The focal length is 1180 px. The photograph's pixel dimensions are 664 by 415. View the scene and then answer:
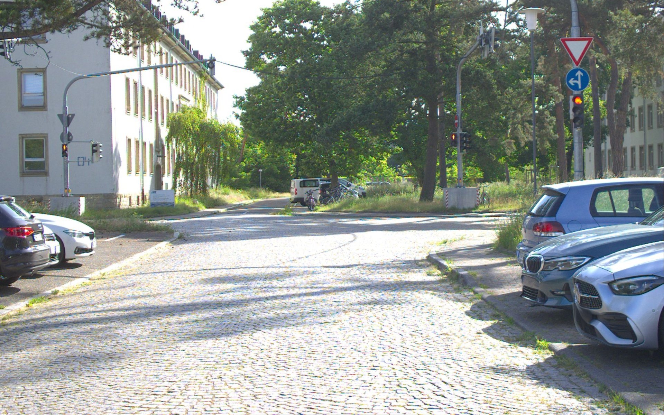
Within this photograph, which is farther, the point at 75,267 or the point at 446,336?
the point at 75,267

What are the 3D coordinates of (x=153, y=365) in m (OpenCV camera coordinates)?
(-1.47, 1.34, 9.91)

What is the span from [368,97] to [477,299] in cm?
4248

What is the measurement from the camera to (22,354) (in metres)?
11.0

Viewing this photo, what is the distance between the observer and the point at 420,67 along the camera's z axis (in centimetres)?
5658

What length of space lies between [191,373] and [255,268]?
11.1m

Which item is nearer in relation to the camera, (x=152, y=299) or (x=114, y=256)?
(x=152, y=299)

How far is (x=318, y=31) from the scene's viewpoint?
71234 millimetres

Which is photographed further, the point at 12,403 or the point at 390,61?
the point at 390,61

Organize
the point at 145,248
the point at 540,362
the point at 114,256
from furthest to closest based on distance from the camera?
the point at 145,248 → the point at 114,256 → the point at 540,362

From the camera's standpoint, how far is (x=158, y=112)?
7548 centimetres

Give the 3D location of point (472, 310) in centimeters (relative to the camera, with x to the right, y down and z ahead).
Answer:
(172, 129, 1430)

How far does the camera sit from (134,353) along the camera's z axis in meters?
10.5

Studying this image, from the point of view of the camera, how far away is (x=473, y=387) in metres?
8.84

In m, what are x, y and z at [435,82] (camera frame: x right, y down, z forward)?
(5.00, -5.68, 56.20)

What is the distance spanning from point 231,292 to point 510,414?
9.00 meters

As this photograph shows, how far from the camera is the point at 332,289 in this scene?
16.7 m

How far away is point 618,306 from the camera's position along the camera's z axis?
9.65 metres

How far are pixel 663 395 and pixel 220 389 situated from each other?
3.20 meters

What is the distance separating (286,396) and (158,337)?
139 inches

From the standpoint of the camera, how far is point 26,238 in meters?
16.8

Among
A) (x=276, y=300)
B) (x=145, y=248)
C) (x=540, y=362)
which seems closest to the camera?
(x=540, y=362)

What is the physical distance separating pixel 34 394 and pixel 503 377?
3587 millimetres
